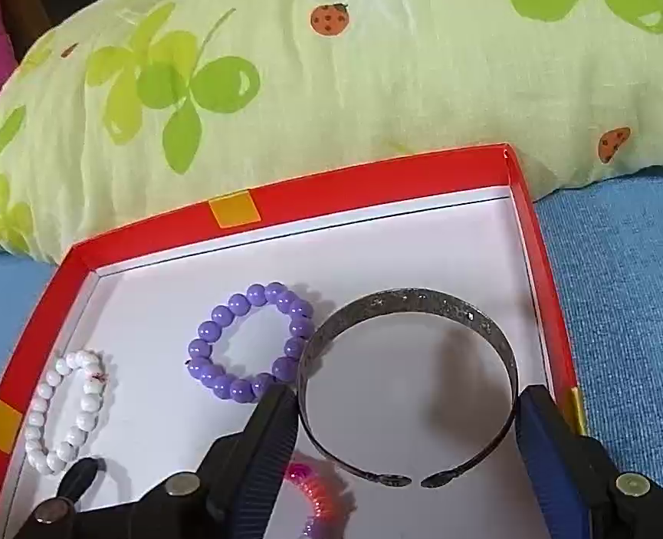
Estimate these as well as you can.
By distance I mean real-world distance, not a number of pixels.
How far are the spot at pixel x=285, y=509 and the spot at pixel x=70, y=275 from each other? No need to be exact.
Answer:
21 cm
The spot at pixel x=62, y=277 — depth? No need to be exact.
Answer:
26 cm
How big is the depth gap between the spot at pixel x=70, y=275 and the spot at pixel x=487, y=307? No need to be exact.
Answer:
10 cm
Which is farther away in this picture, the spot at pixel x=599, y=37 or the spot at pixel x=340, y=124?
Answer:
the spot at pixel x=340, y=124
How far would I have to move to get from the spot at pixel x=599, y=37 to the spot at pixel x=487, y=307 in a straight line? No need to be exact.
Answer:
12 cm
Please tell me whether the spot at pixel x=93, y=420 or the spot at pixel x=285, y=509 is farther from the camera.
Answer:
the spot at pixel x=93, y=420
